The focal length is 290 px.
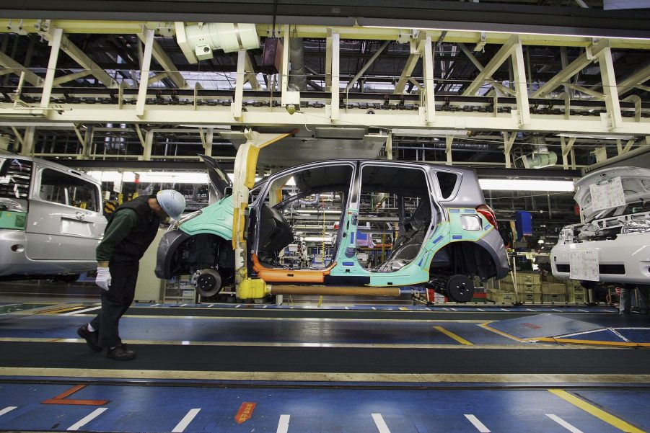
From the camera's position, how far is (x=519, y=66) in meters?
3.67

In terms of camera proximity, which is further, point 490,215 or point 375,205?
point 375,205

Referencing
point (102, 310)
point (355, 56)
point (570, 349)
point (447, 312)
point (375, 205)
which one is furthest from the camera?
point (375, 205)

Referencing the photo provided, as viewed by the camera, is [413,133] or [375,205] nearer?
[413,133]

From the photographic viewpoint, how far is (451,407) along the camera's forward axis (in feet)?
5.58

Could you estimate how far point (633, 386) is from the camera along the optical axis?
2.01m

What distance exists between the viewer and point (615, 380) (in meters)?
2.11

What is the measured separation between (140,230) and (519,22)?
4.67 metres

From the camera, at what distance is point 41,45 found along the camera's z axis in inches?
270

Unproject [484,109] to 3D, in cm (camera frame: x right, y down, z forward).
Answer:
(231, -155, 423)

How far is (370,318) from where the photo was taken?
434 cm

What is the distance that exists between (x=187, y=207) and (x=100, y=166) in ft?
13.5

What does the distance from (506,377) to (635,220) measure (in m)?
2.74

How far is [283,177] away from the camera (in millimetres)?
3523

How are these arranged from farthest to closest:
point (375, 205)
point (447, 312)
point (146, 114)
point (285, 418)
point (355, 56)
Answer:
1. point (375, 205)
2. point (355, 56)
3. point (447, 312)
4. point (146, 114)
5. point (285, 418)

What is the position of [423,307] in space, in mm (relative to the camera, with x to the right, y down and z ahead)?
(2008, 1876, 5988)

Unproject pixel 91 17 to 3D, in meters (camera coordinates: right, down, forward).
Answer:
(-2.88, -2.45, 3.60)

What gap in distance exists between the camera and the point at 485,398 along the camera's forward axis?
1.82m

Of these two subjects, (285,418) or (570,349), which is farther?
(570,349)

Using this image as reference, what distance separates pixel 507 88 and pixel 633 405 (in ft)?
14.5

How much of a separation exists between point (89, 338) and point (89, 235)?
80.6 inches

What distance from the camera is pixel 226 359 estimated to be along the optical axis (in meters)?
2.37

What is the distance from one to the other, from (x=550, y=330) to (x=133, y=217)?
439 cm
